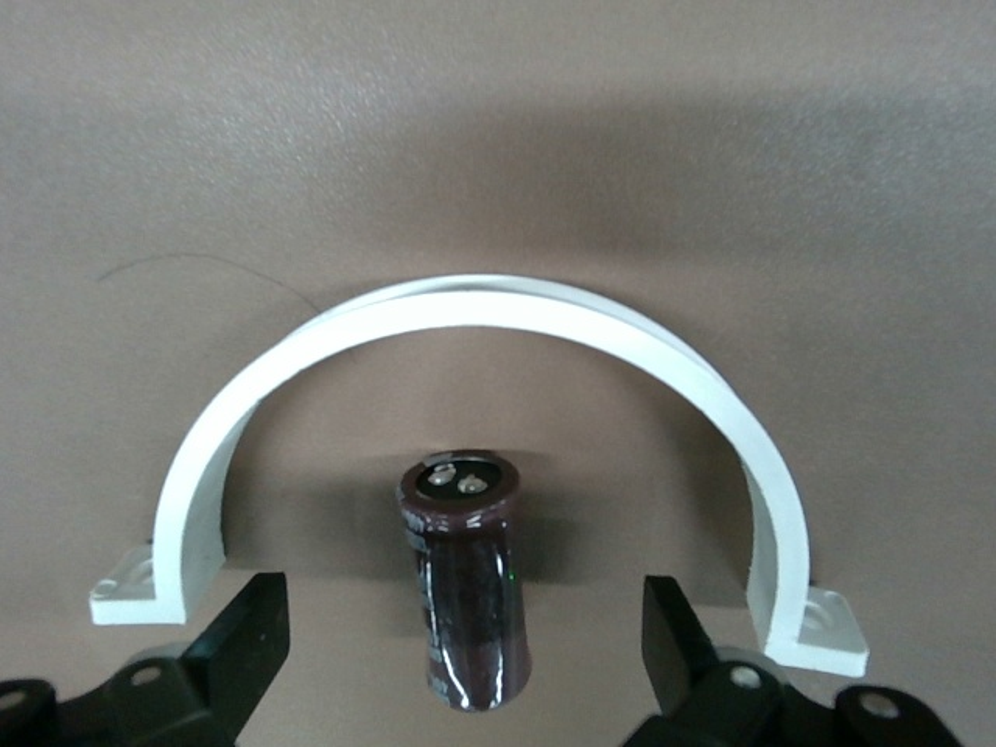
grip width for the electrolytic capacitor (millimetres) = 24
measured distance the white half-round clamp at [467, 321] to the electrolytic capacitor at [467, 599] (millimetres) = 68
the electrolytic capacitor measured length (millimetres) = 67
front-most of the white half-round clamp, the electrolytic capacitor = white half-round clamp
